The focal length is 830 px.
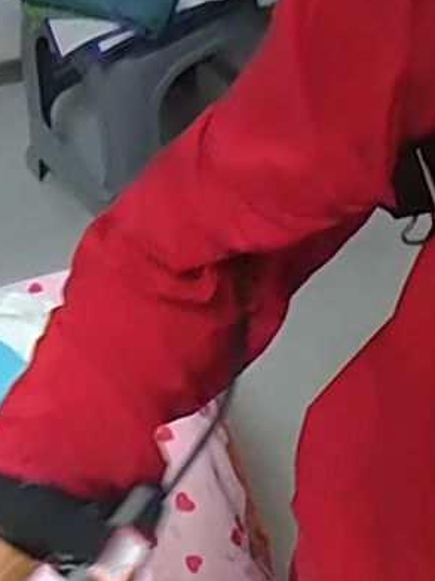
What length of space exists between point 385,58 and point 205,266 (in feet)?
0.411

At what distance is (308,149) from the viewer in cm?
31.4

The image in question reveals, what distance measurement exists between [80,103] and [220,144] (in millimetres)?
1297

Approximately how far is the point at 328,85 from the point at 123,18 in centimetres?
97.6

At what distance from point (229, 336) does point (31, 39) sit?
115.3 cm

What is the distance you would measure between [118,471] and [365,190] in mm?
175

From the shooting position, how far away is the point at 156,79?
1.277 meters

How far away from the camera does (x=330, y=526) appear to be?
445mm

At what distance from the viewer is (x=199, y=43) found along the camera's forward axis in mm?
1287

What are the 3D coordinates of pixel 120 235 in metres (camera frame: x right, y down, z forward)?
(-0.044, -0.024, 0.385)

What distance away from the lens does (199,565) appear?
2.661 feet

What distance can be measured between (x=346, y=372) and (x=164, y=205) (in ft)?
0.511

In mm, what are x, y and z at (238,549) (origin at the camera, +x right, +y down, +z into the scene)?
(22, 268, 839)

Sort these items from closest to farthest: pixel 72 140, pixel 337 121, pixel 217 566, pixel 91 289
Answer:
pixel 337 121 < pixel 91 289 < pixel 217 566 < pixel 72 140

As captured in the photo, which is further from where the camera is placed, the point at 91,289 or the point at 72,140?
the point at 72,140

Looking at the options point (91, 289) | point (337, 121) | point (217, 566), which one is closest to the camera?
point (337, 121)

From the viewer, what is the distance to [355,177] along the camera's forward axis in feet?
0.979

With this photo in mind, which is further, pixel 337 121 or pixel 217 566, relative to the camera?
pixel 217 566

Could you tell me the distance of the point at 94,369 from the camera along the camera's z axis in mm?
367

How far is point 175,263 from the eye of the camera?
14.31 inches

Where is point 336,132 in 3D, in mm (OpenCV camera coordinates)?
(41, -54, 301)

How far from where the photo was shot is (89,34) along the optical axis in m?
1.229
